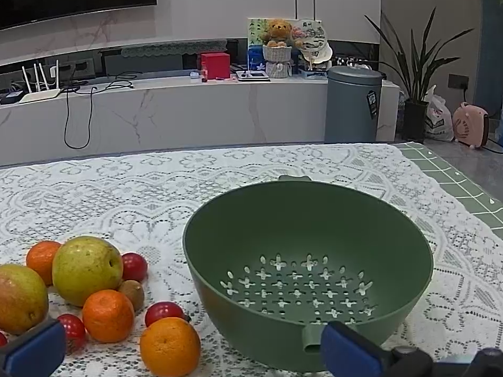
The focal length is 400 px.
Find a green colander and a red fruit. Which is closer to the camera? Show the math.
Green colander: at (284, 258), depth ≈ 39.7 cm
Red fruit: at (163, 309), depth ≈ 32.1 cm
Comparison: 32.1 < 39.7
Closer: red fruit
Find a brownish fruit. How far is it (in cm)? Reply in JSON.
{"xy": [14, 294], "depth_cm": 30.9}
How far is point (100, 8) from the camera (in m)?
1.67
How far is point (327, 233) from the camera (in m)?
0.38
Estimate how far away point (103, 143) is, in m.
1.85
